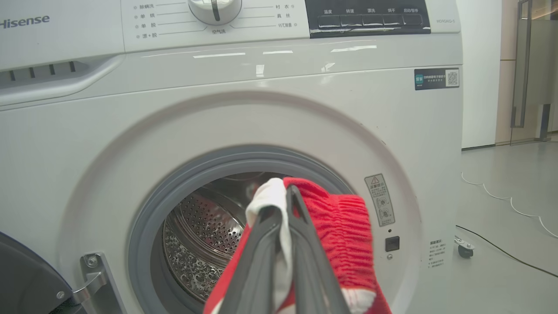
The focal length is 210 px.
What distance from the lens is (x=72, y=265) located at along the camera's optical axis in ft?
0.71

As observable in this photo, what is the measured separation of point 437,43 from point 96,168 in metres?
0.38

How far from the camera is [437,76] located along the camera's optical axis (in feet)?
0.78

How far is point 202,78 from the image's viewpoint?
0.19m

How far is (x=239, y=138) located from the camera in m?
0.22

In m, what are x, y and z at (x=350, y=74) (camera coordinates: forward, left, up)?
(0.221, -0.073, 0.096)

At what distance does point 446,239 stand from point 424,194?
3.23 inches

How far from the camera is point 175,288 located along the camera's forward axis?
303 mm

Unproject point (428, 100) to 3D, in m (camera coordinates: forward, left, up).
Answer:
(0.241, -0.169, 0.076)

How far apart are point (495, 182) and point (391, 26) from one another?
191.6cm

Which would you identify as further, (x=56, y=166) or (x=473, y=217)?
(x=473, y=217)

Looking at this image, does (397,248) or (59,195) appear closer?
(59,195)

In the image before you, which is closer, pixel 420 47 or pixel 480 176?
pixel 420 47

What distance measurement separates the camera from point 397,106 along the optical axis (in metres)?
0.24

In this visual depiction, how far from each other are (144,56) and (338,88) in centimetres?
18.3

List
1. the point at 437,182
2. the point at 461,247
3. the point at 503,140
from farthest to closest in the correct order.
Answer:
the point at 503,140 → the point at 461,247 → the point at 437,182

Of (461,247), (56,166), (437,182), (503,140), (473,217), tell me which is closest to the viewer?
(56,166)

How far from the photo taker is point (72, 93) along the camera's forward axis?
0.584 feet

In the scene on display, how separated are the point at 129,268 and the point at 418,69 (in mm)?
397

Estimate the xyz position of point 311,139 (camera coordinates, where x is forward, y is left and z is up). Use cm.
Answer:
(23.6, -3.4, 3.0)

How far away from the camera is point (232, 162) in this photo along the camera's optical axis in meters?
0.23

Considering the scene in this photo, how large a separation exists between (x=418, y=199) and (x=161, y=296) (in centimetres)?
35.2

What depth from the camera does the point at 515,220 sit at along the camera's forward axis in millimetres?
1049
